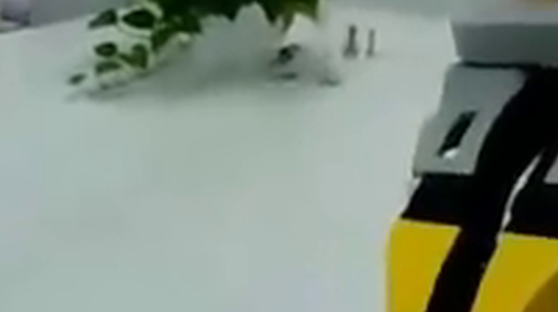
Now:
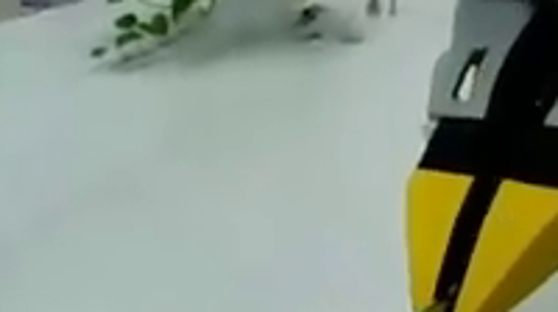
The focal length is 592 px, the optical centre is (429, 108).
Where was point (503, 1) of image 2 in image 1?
[495, 69]
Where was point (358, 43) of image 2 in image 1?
[335, 85]
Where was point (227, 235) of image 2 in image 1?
[202, 277]
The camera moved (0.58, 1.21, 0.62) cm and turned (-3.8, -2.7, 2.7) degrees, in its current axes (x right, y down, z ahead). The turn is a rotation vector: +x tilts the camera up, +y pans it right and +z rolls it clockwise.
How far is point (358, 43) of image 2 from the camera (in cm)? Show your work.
Same point in image 1: (335, 85)
Lens distortion: small
Corrected for the turn = (335, 85) rotated by (3.8, 2.7, -2.7) degrees = (361, 50)
Parallax in y = 50 − 43 = 7 px, too small to triangulate
Depth ≈ 99.4 cm
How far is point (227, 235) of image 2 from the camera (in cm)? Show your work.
Same point in image 1: (202, 277)
Lens distortion: too large to triangulate
Depth ≈ 40.9 cm
